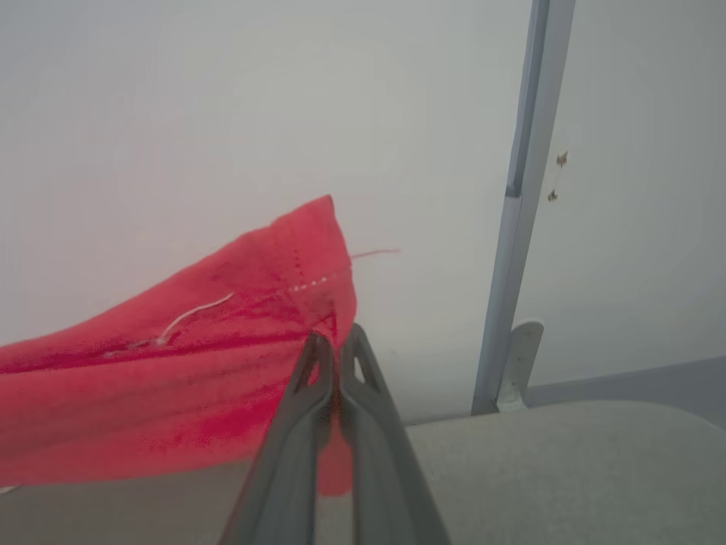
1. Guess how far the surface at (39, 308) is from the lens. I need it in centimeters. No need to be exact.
30 centimeters
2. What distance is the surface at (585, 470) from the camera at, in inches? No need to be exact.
10 inches
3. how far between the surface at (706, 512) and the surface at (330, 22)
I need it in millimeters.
393 millimeters
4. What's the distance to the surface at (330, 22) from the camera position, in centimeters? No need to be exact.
24 centimeters
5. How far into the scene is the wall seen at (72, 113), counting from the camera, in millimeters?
221 millimeters
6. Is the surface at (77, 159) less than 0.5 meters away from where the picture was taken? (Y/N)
Y
